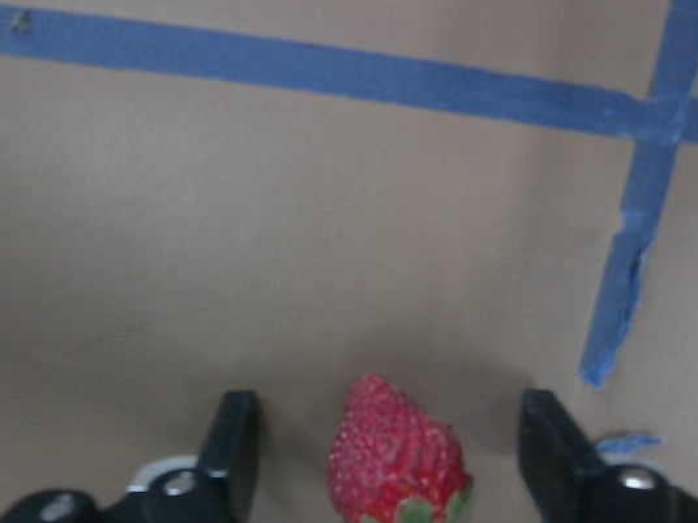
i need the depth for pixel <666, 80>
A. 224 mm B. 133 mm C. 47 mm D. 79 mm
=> B.
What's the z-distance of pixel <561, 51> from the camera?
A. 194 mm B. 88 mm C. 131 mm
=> C.
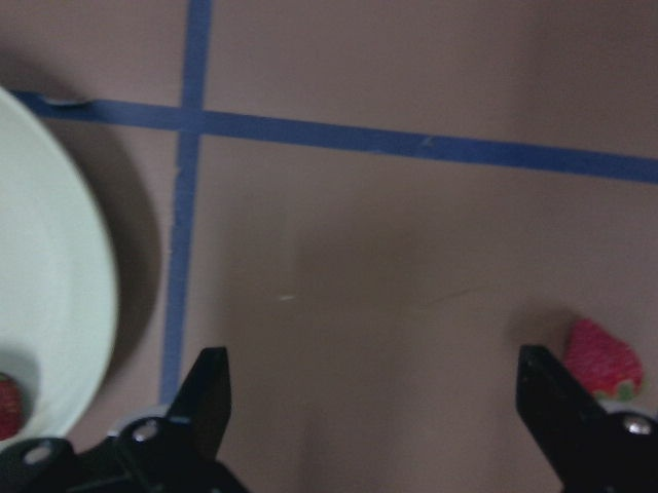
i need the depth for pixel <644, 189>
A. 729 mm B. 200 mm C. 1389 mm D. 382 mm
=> B.
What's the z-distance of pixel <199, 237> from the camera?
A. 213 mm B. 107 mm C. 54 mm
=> A.
